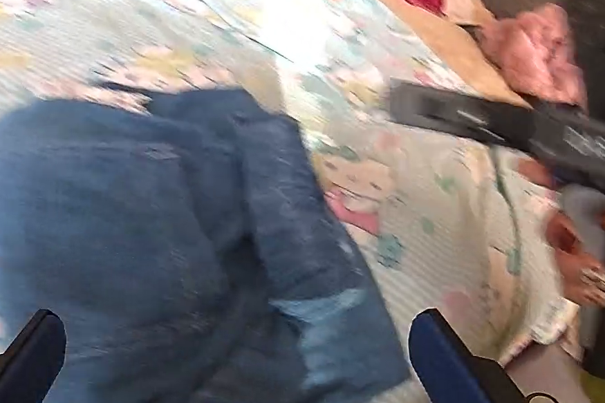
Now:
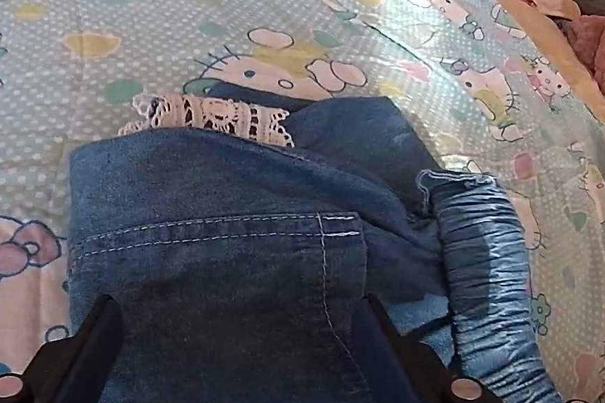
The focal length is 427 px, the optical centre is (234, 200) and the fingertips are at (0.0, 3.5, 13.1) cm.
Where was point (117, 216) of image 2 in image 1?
[15, 159]
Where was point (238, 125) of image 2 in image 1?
[106, 102]
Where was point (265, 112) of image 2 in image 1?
[132, 97]
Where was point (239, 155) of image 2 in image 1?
[96, 117]
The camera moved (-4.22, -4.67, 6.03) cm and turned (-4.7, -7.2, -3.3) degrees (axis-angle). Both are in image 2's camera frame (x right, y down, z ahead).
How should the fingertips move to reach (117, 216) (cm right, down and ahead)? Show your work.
In image 1: (15, 159)
Lens distortion: too large to triangulate
Depth ≈ 13.6 cm
Right of the camera = (x - centre x) × depth / focal length = (117 - 234) × 13.6 / 427 = -3.7 cm
Down from the camera = (y - centre y) × depth / focal length = (216 - 200) × 13.6 / 427 = 0.5 cm
From the fingertips = (right, down, depth) - fingertips = (-3.7, 0.5, 13.6) - (0.0, 3.5, 13.1) = (-3.7, -3.0, 0.5) cm
Between the fingers? no
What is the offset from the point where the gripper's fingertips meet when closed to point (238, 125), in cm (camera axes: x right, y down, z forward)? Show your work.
In image 1: (106, 102)
Lens distortion: too large to triangulate
Depth ≈ 17.4 cm
Right of the camera = (x - centre x) × depth / focal length = (238 - 234) × 17.4 / 427 = 0.2 cm
Down from the camera = (y - centre y) × depth / focal length = (125 - 200) × 17.4 / 427 = -3.1 cm
From the fingertips = (right, down, depth) - fingertips = (0.2, -3.1, 17.4) - (0.0, 3.5, 13.1) = (0.2, -6.6, 4.3) cm
Between the fingers? no
